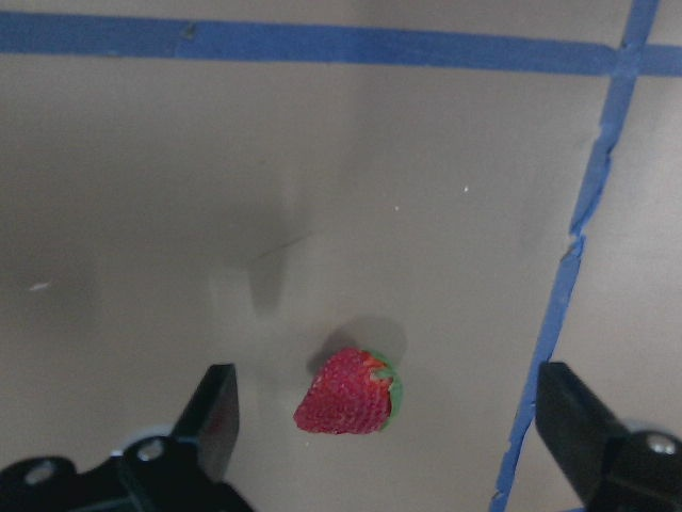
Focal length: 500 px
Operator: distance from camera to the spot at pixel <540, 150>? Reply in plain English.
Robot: It's 6.6 in away.
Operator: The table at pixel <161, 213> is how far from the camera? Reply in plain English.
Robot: That's 5.9 in.
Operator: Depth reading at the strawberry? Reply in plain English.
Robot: 6.6 in or so.
